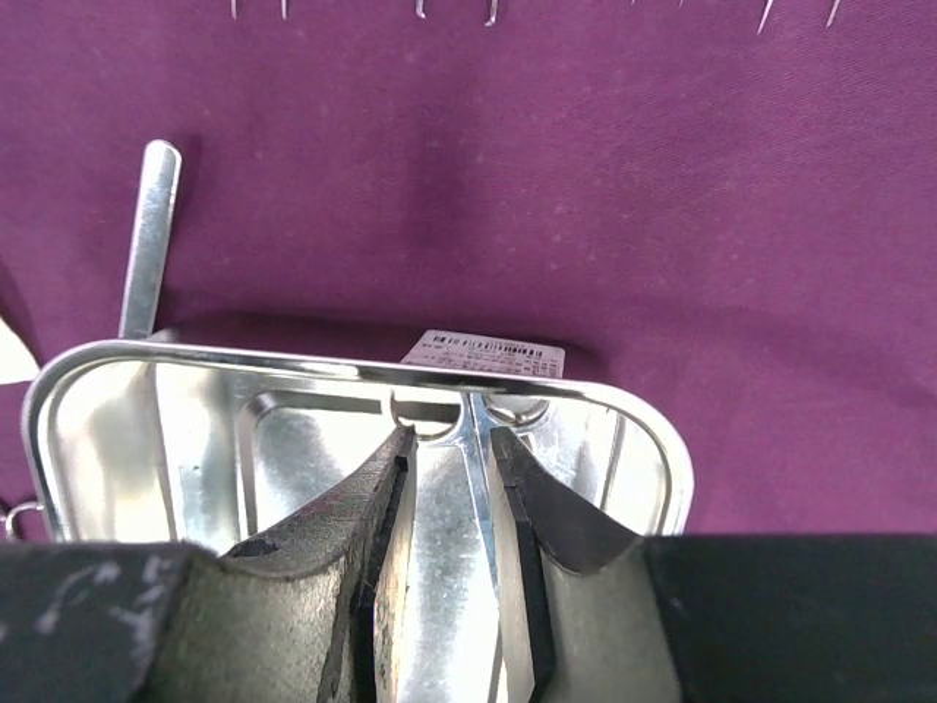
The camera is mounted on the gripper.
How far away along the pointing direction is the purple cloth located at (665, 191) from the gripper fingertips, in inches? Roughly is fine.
approximately 2 inches
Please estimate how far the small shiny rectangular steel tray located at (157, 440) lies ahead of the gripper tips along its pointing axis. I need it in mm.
approximately 15 millimetres
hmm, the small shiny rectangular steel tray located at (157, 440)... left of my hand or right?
left
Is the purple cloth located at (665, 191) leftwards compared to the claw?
nope
